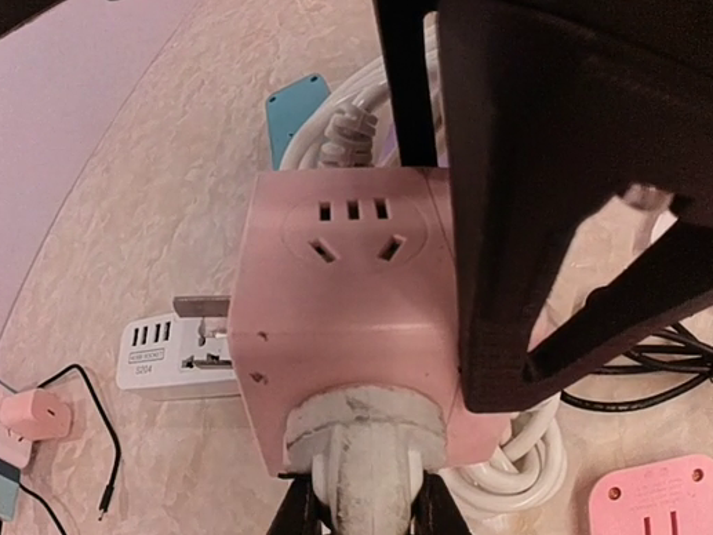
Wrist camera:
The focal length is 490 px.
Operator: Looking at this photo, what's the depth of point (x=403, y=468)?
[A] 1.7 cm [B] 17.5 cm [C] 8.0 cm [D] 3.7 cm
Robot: C
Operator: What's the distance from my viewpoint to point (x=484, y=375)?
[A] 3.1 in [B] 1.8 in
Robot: A
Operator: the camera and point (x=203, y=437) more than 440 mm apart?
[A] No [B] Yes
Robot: A
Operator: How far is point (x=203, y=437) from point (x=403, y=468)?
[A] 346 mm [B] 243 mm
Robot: B
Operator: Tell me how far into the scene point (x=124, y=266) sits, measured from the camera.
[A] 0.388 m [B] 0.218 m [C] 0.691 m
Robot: A
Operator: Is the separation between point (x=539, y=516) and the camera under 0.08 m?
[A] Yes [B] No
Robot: B
